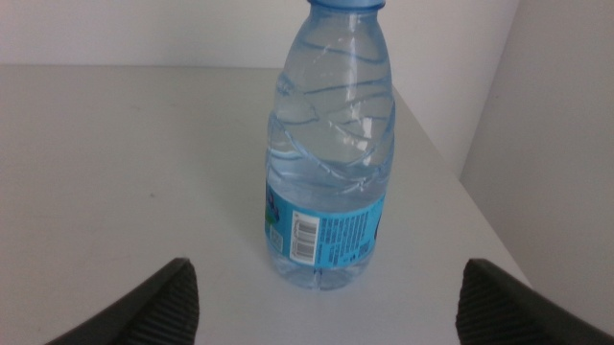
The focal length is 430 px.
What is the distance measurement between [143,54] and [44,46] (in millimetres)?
97

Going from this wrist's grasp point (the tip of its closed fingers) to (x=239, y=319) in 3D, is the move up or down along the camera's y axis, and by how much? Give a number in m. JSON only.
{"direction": "down", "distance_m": 0.048}

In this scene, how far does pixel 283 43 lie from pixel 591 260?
1.231 feet

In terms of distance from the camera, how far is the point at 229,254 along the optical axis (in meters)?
0.270

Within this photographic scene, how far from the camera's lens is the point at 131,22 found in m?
0.449

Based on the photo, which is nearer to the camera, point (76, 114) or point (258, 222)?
point (258, 222)

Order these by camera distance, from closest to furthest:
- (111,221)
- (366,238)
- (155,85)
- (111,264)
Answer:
(366,238) → (111,264) → (111,221) → (155,85)

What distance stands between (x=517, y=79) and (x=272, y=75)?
0.282 m

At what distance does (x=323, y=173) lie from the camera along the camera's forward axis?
20.5 centimetres

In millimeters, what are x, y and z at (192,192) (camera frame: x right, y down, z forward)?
(-83, 15, 314)

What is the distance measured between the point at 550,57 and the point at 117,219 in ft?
1.439

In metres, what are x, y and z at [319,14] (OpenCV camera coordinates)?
(0.005, -0.065, 0.180)

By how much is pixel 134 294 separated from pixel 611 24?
17.39 inches

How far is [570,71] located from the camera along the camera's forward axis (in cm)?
42.6

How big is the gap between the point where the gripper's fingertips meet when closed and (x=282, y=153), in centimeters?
10.3

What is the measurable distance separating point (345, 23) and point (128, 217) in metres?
0.195

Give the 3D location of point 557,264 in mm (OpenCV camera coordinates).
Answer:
(253, 94, 440)

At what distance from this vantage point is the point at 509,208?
517 millimetres

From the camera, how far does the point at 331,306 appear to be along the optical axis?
246 mm

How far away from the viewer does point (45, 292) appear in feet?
0.771

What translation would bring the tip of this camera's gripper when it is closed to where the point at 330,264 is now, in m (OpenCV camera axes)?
(0.006, 0.018, 0.113)

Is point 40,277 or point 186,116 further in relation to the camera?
point 186,116

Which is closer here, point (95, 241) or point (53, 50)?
point (95, 241)

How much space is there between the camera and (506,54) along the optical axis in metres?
0.525

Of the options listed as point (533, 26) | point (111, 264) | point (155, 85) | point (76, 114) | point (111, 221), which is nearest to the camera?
point (111, 264)

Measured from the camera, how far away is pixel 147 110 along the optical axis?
1.318 ft

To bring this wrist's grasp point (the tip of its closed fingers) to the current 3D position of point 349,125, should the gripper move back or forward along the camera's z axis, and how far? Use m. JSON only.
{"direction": "forward", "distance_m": 0.079}
